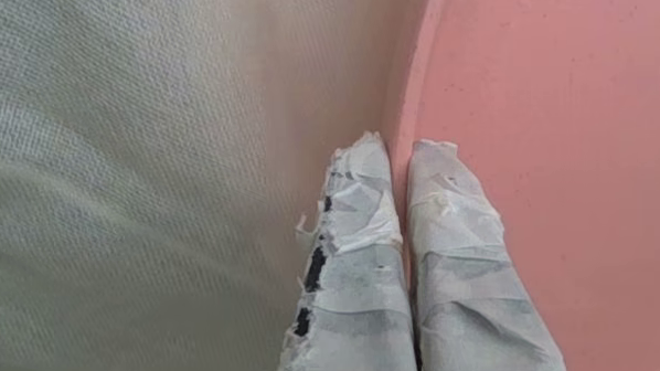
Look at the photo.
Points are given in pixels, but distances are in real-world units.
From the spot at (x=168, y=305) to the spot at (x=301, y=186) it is 4.0 cm.
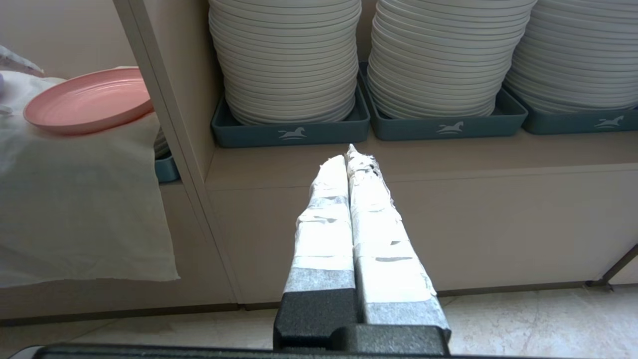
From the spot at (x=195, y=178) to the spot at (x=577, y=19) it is 61.9 cm.
